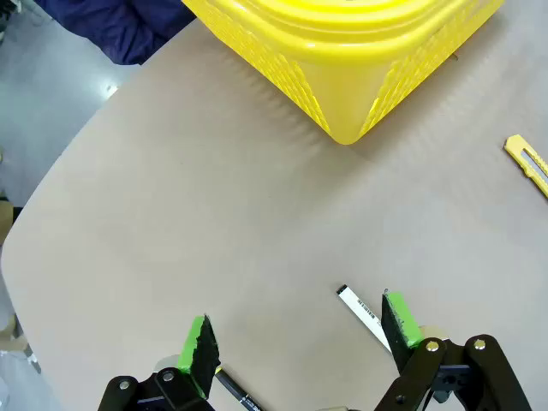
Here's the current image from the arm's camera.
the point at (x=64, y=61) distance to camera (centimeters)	160.1
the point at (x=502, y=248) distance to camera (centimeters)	21.2
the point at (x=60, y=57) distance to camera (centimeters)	162.2
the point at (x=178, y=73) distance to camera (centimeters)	29.3
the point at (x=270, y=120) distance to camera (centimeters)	26.6
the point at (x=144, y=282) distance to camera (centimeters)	26.9
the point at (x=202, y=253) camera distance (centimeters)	26.1
